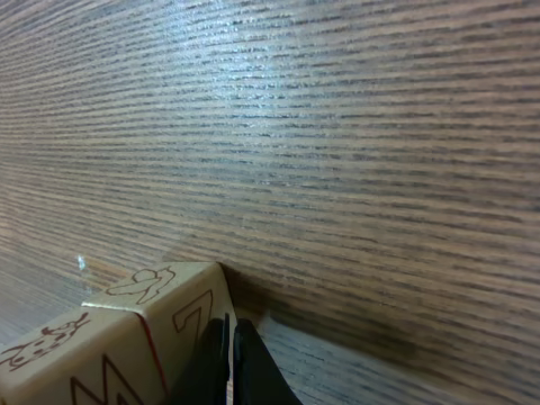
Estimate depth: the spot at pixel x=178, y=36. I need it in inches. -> Approx. 3.7 inches
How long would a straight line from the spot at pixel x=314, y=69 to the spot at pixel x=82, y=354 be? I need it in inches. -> Approx. 2.9 inches
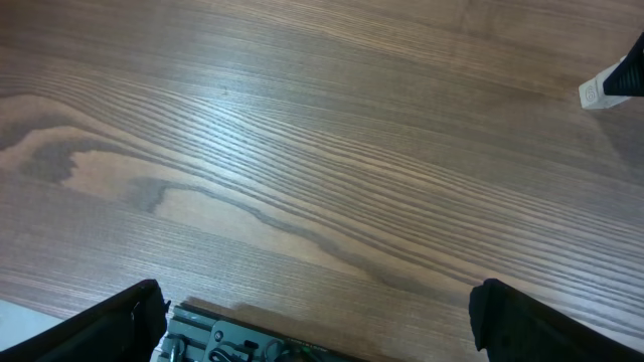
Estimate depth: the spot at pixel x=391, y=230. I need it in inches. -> Approx. 14.5 inches
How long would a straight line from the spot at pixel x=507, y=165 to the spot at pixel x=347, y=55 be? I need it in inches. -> Approx. 9.0 inches
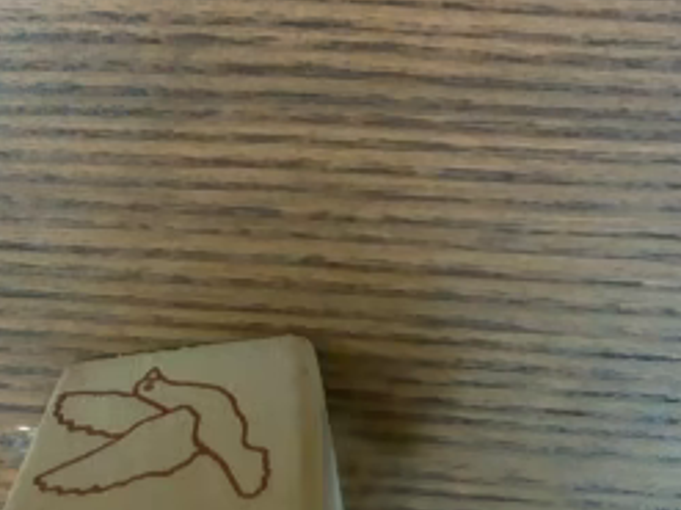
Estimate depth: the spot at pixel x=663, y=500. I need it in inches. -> Approx. 4.5 inches
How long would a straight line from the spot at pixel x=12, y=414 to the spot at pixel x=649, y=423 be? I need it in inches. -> Approx. 3.0 inches
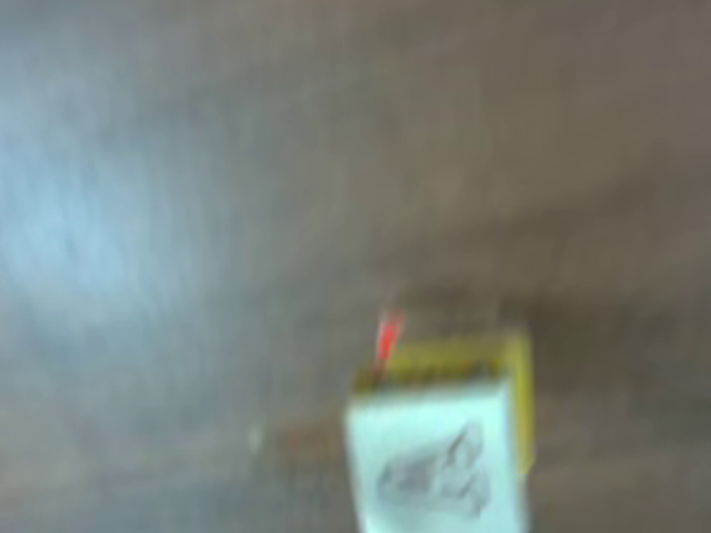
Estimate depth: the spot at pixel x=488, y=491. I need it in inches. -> Approx. 5.7 inches
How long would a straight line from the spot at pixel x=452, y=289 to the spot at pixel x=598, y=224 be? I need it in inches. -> Approx. 1.7 inches
